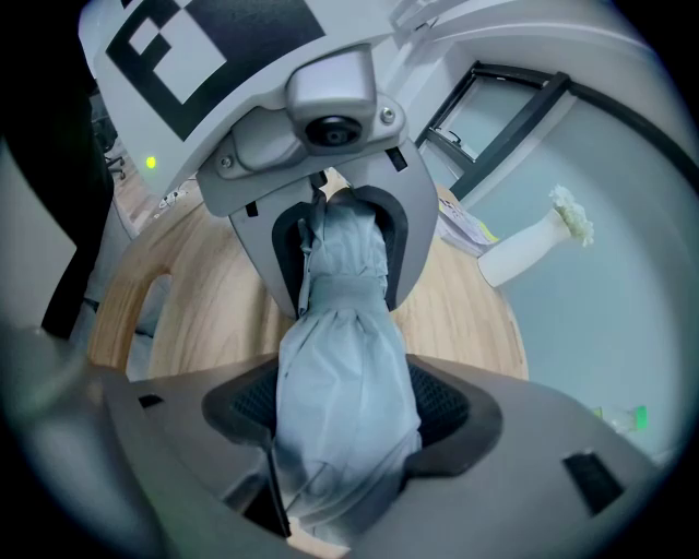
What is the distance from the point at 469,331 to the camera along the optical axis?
0.792 ft

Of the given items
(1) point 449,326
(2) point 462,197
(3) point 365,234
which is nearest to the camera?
(3) point 365,234

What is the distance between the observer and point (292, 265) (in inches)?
4.30

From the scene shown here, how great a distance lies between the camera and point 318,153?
0.061 meters

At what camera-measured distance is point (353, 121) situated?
0.157 feet

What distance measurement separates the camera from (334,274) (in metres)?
0.109

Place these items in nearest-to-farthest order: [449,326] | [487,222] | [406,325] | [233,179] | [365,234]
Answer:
[233,179]
[365,234]
[406,325]
[449,326]
[487,222]

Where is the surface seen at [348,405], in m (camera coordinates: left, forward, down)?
(0.001, 0.054, 0.051)

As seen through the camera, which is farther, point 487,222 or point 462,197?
point 462,197

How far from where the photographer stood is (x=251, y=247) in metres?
0.091

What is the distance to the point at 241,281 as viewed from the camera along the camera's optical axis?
0.443ft

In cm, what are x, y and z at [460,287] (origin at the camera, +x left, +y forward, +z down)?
(-21.5, 29.2, 2.6)

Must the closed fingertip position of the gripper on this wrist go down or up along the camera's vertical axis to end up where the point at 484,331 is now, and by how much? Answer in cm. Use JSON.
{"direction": "down", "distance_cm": 5.8}

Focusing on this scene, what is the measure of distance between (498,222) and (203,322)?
1.190 m

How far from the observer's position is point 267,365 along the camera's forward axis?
0.238 ft

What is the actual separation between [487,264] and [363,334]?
0.460 meters

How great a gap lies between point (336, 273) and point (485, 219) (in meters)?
1.131

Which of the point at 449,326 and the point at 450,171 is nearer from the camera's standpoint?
the point at 449,326

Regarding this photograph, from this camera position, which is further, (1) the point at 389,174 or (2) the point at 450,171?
(2) the point at 450,171

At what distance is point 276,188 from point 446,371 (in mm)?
118

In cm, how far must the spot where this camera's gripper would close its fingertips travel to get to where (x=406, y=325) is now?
11.3

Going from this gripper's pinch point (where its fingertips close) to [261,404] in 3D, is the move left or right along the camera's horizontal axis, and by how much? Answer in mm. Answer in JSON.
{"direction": "left", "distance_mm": 31}

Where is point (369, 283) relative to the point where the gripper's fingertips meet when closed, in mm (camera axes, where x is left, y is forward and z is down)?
(-19, 1, -47)

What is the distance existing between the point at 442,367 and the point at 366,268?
7.3 centimetres

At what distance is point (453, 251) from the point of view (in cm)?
35.4

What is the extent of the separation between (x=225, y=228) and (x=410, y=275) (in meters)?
0.187

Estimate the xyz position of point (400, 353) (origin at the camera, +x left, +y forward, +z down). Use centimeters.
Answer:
(-2.4, 7.4, 3.8)
